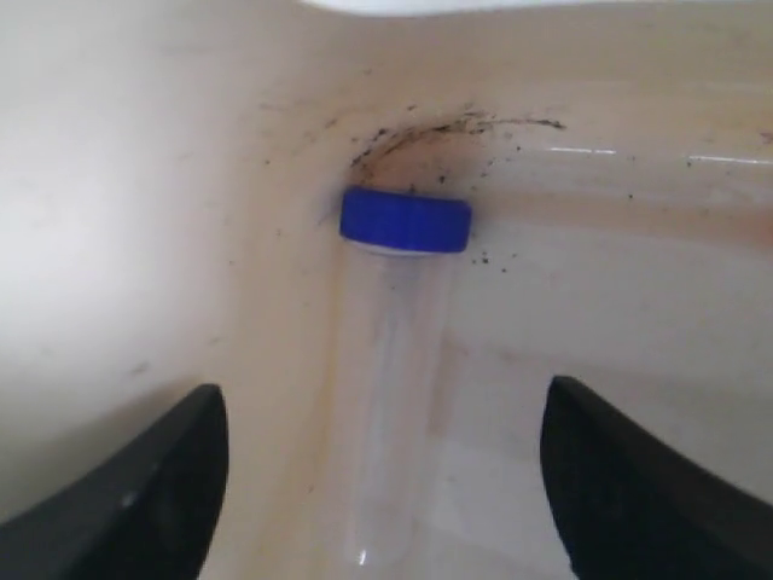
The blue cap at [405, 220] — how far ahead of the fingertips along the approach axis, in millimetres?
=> 37 mm
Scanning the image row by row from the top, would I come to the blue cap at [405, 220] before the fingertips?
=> Yep
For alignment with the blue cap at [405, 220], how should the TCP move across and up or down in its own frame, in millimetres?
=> 6 mm to the right, then 32 mm up
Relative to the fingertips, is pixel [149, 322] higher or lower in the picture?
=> Higher
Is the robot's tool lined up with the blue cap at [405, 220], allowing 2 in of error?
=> Yep
